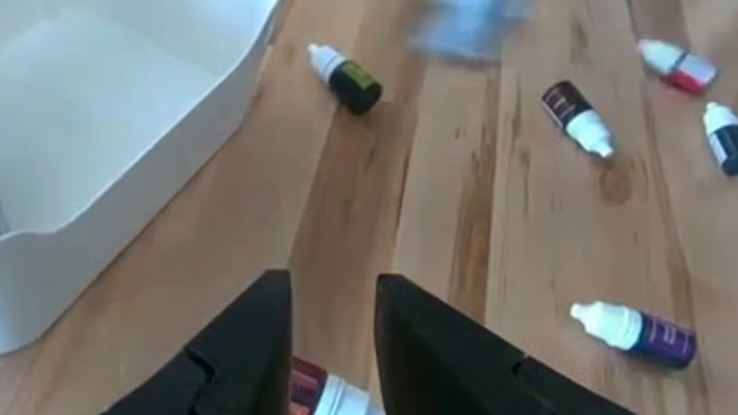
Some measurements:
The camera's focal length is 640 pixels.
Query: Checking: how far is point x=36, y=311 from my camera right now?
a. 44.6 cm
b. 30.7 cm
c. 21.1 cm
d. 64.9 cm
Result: c. 21.1 cm
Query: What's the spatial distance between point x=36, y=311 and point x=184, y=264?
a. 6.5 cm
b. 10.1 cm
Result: a. 6.5 cm
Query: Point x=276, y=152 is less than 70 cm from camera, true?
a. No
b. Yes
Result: b. Yes
